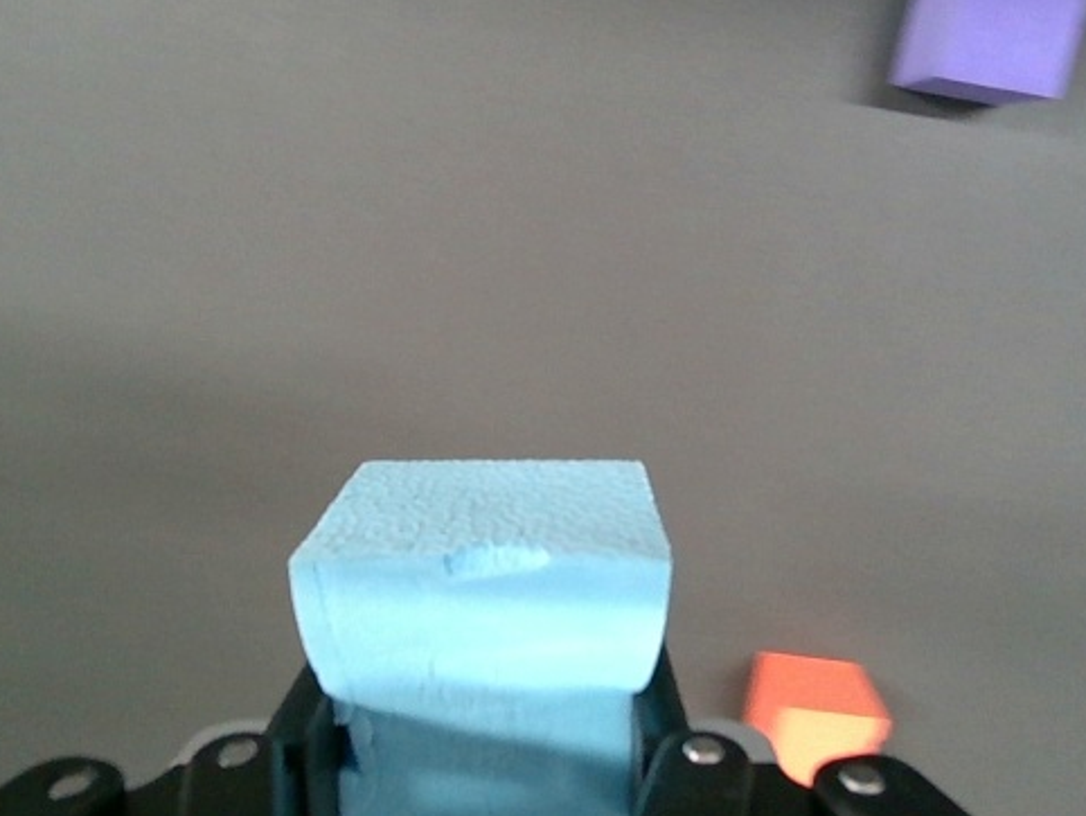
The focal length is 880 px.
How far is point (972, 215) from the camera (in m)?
0.497
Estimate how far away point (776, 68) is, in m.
0.485
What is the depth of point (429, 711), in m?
0.136
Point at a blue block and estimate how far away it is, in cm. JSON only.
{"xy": [478, 580], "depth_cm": 13.1}
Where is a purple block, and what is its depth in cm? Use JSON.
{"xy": [990, 23], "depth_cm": 42.2}
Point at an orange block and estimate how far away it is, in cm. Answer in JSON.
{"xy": [814, 715], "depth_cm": 51.9}
